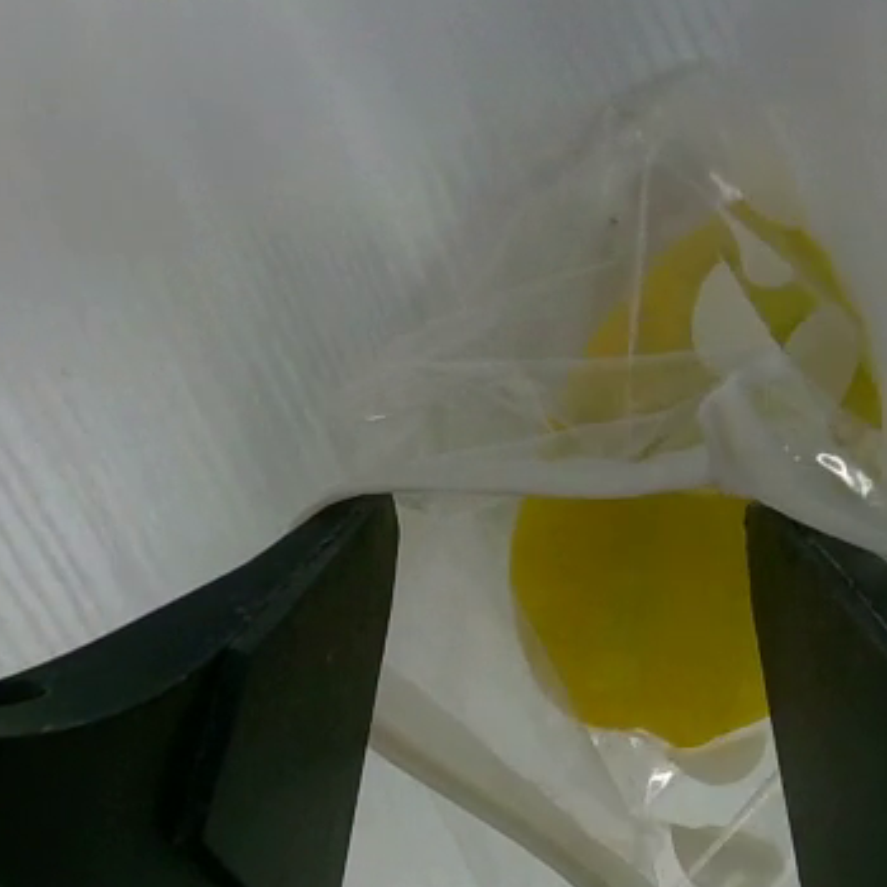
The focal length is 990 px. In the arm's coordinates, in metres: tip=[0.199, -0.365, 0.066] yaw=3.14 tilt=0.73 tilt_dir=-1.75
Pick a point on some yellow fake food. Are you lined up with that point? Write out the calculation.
Yellow fake food: at (629, 586)
Where the gripper would land if lowered straight down: (537, 454)
Offset right in the picture ≈ 0.017 m
Offset up in the picture ≈ -0.025 m
Picture right, in the arm's axes = (cos(yaw), sin(yaw)) = (cos(3.14), sin(3.14)) = (-1.000, 0.002)
Picture up, in the arm's axes = (-sin(yaw), cos(yaw)) = (-0.002, -1.000)
Move = offset right × picture right + offset up × picture up = 0.017 × (-1.000, 0.002) + (-0.025) × (-0.002, -1.000) = (-0.017, 0.025) m
Goal = tip + move = (0.199, -0.365) + (-0.017, 0.025) = (0.182, -0.340) m
Distance to move = √((-0.017)² + 0.025²) = 0.030 m
Lined up (within 0.02 m)? 0.030 ≥ 0.02, so no
